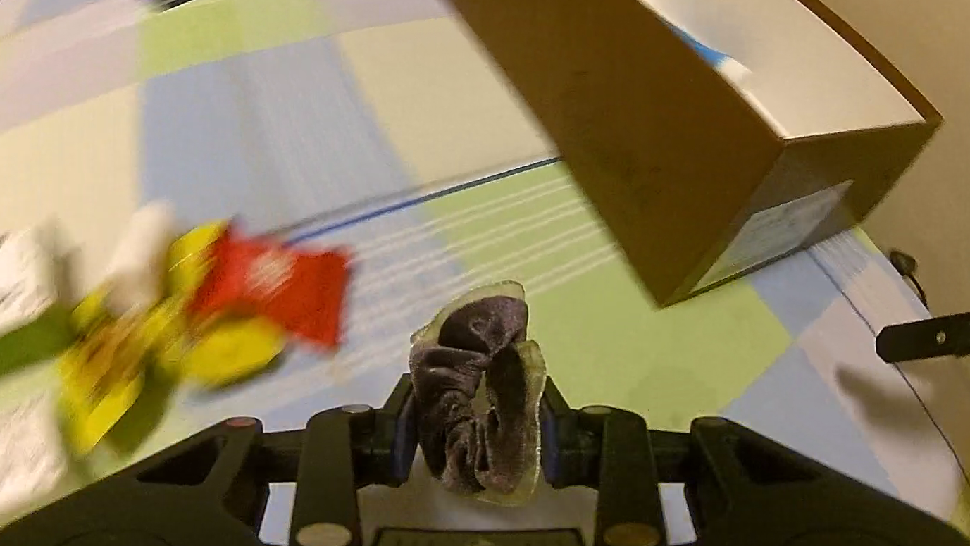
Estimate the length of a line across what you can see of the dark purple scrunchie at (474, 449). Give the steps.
True span ~ 5.2 cm
Edges: (468, 303), (469, 492)
Span in the image = sqrt((469 - 468)**2 + (492 - 303)**2) = 189 px
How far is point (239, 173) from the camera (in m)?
0.26
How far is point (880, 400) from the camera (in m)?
0.25
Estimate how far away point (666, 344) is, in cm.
25.0
